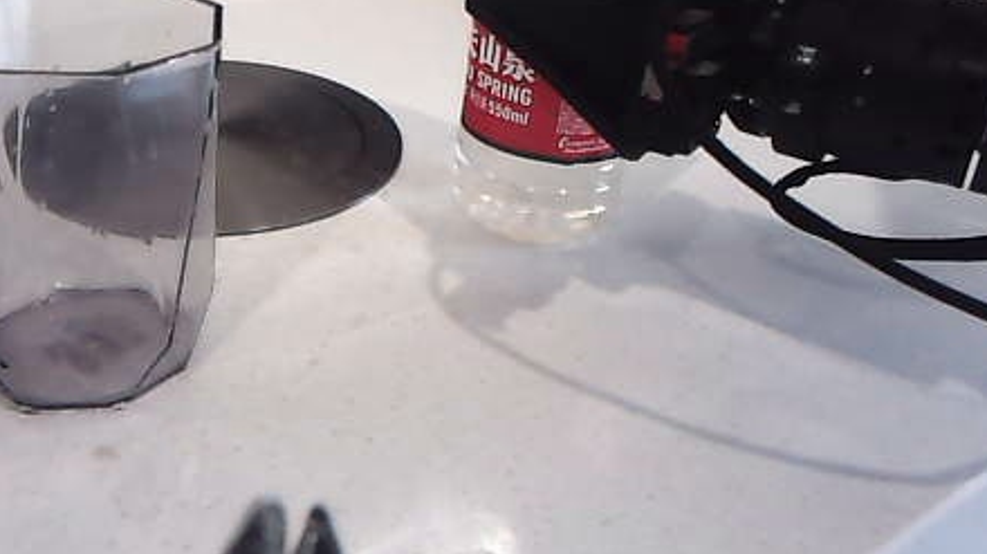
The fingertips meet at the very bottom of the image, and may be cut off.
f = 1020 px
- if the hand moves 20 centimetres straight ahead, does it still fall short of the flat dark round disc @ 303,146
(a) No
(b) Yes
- b
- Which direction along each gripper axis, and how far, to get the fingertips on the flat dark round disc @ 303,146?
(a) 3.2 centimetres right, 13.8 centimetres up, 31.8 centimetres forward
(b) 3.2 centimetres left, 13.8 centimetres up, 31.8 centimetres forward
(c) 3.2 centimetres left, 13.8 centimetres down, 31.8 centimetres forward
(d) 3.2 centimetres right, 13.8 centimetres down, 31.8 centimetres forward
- c
